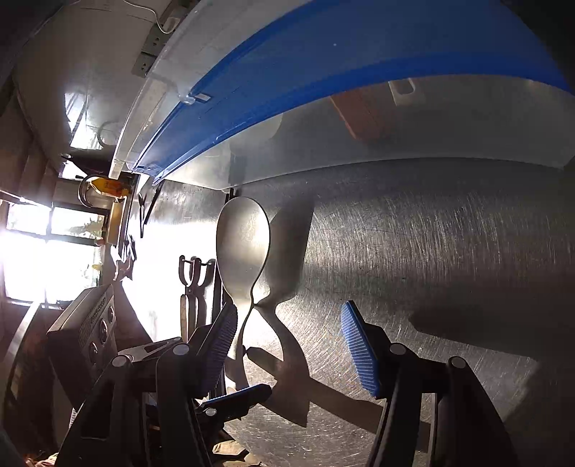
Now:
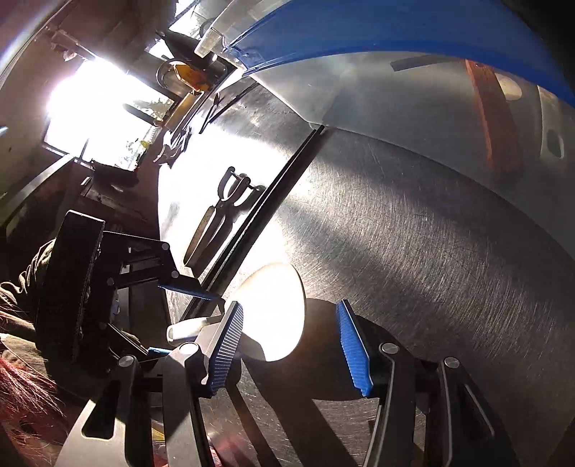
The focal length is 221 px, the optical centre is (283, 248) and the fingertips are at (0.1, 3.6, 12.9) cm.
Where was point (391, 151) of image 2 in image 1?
[288, 180]
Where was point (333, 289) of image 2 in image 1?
[298, 305]
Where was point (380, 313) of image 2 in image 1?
[339, 300]
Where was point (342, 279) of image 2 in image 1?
[301, 294]
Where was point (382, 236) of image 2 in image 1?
[310, 247]
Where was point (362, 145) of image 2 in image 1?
[266, 187]
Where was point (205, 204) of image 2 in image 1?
[176, 298]
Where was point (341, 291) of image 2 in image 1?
[304, 303]
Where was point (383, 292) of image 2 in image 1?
[333, 285]
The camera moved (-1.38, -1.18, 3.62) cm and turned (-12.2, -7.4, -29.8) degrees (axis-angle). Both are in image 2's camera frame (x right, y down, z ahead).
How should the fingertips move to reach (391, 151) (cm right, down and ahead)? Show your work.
Same point in image 1: (288, 180)
Lens distortion: too large to triangulate
Depth ≈ 14.3 cm
Right of the camera ≈ 8.2 cm
Down from the camera ≈ -7.4 cm
Offset = (right, down, depth) - fingertips = (8.2, -7.4, 14.3) - (0.1, 3.6, 12.9) = (8.1, -11.0, 1.4) cm
If I closed now, would that point be between the fingertips? no
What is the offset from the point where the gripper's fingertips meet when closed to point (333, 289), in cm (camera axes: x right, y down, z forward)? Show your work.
Same point in image 1: (298, 305)
Lens distortion: small
Without the rotation = (298, 305) rotated by (12.2, 7.4, 29.8) degrees = (307, 266)
Disparity in x = 307 - 333 = -26 px
Pixels from centre = 307 - 283 = 24 px
Depth = (focal length * move right - pixels from centre * move ahead) / disparity = (221 * (-1.38) - 24 * 3.62) / (-26) = (-304.98 - 86.88) / (-26) = -391.86 / (-26) = 15.1 cm
Right of the camera = (x - centre x) * depth / focal length = (333 - 283) * 15.1 / 221 = 3.4 cm
Down from the camera = (y - centre y) * depth / focal length = (289 - 248) * 15.1 / 221 = 2.8 cm
Offset = (right, down, depth) - fingertips = (3.4, 2.8, 15.1) - (0.1, 3.6, 12.9) = (3.3, -0.8, 2.2) cm
If I closed now, would that point be between the fingertips? no
